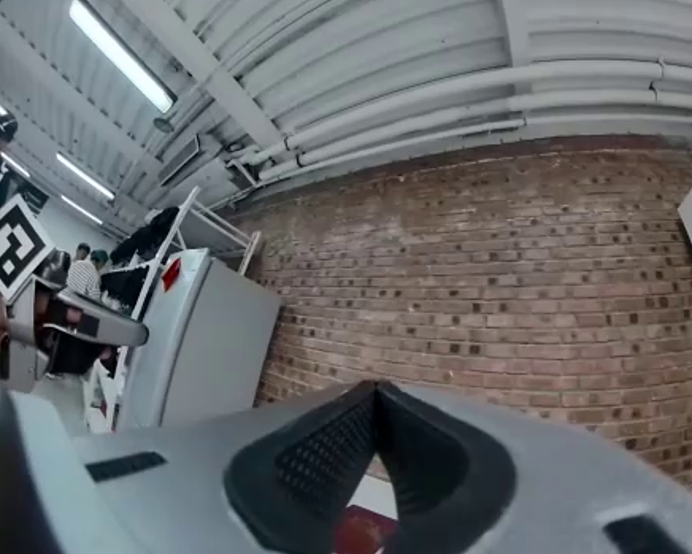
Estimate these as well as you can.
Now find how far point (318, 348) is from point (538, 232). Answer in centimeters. 122.1 cm
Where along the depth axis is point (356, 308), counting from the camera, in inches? 48.0 in
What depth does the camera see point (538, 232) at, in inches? 33.9 in
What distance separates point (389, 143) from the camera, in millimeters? 1381 mm
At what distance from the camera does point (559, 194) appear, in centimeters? 85.8 cm
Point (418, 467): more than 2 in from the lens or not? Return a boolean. True
